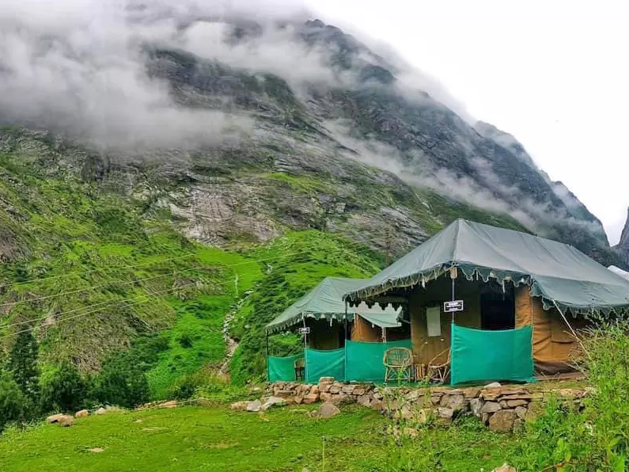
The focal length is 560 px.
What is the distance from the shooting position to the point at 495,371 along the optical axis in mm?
12664

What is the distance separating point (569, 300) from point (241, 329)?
33.1m

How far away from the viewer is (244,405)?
17000mm

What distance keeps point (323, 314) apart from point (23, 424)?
11077mm

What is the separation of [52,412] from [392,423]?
64.6ft

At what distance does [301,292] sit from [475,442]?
119 ft

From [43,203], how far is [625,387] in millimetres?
70530

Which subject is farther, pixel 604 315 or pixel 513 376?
pixel 604 315

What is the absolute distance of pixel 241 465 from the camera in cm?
927

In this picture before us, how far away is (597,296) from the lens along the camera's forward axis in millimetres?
16109

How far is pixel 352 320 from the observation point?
23.9 metres

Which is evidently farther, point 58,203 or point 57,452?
point 58,203

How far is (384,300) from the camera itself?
19388 millimetres

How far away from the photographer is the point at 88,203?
74672 millimetres

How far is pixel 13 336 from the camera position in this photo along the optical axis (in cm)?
3615

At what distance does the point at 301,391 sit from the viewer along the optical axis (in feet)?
58.4

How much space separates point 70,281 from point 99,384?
2663 cm

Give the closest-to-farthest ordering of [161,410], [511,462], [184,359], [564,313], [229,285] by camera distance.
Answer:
1. [511,462]
2. [564,313]
3. [161,410]
4. [184,359]
5. [229,285]

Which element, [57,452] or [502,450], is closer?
[502,450]

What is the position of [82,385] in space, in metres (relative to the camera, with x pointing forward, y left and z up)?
(22.40, 9.19, -5.91)

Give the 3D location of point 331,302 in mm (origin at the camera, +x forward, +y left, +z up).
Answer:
(24010, -743, -2854)

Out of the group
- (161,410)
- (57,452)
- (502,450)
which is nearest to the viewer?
(502,450)

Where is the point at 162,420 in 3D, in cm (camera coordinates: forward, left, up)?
(1552, 417, -506)
